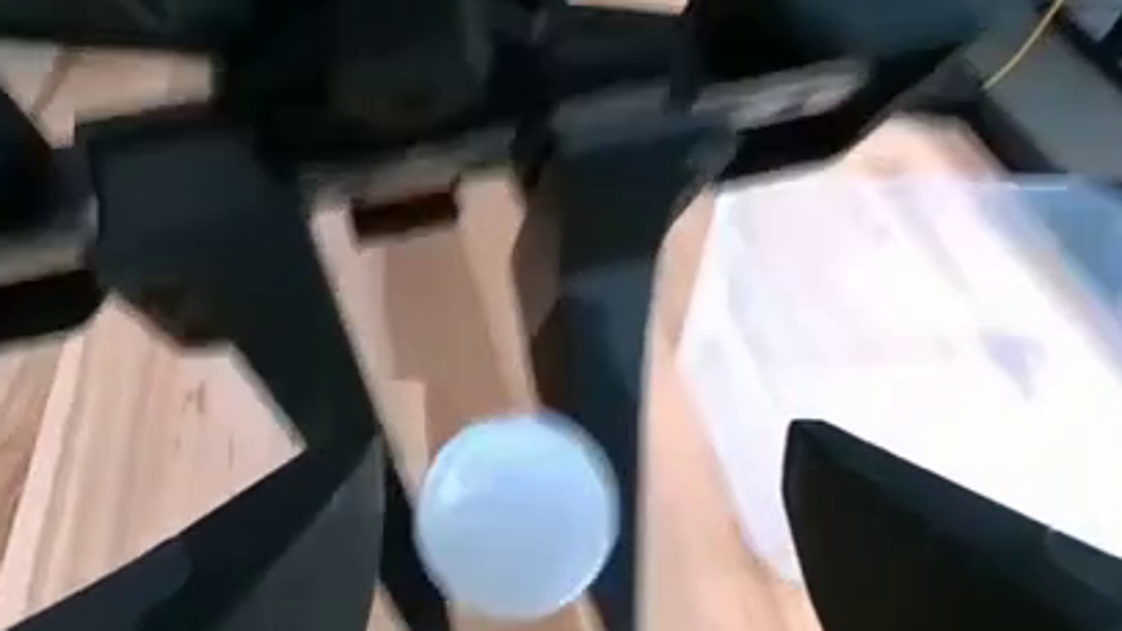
- breadth of the white cap: 0.027 m.
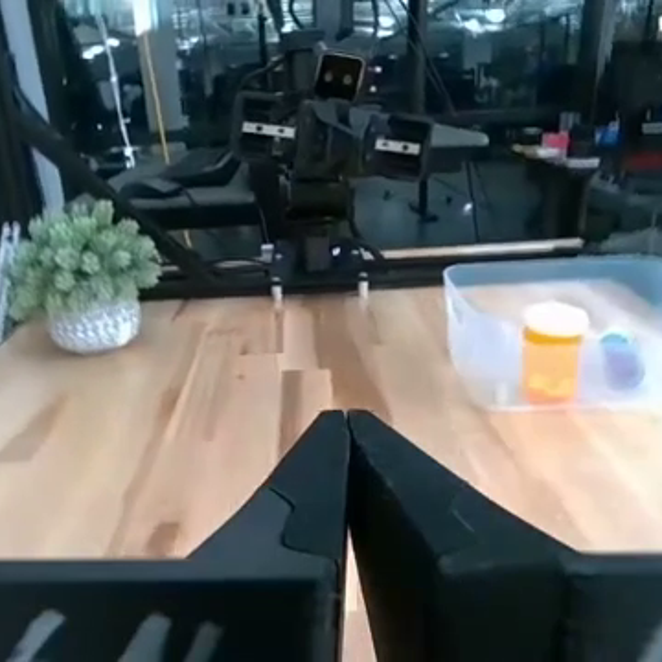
- breadth of the small orange medicine bottle: 0.040 m.
